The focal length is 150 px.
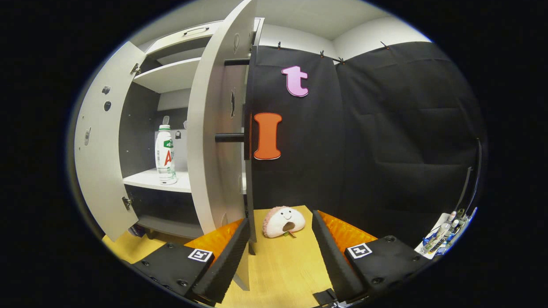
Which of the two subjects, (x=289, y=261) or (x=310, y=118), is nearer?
(x=289, y=261)

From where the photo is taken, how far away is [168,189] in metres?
0.315

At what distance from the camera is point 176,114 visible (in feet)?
1.845

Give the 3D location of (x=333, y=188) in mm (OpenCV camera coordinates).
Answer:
(449, 297, 977)

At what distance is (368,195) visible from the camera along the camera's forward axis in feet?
2.552

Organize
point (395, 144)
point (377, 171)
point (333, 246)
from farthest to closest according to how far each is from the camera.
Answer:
1. point (377, 171)
2. point (395, 144)
3. point (333, 246)

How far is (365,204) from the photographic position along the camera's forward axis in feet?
2.585

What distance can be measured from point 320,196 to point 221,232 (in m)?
0.987

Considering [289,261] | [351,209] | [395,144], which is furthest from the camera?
[351,209]

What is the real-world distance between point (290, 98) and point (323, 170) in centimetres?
61.8

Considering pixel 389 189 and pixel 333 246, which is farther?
pixel 389 189

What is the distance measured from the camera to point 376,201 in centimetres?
72.1

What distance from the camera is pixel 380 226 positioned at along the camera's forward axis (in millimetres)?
639

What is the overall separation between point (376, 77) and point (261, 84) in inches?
32.29

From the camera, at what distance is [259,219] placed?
752 millimetres

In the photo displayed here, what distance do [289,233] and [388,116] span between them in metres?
0.971

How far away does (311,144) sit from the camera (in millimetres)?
928

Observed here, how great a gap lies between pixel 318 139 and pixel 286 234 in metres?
0.702

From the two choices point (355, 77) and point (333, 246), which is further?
point (355, 77)

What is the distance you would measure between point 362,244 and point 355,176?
987mm

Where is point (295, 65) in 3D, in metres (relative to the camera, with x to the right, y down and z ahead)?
(0.161, -0.762, 0.874)

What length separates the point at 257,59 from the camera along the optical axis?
817 millimetres

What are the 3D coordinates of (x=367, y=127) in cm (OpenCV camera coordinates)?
(63.2, -21.0, 79.7)
